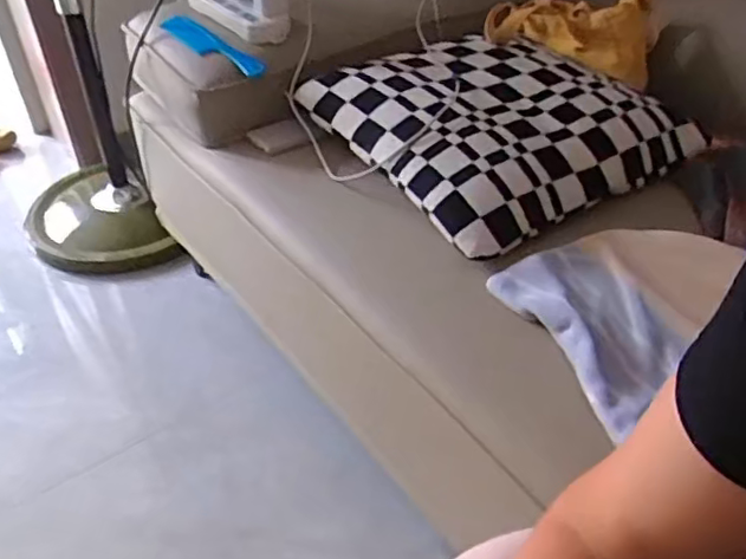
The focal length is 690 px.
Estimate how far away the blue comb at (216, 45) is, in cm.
99.8
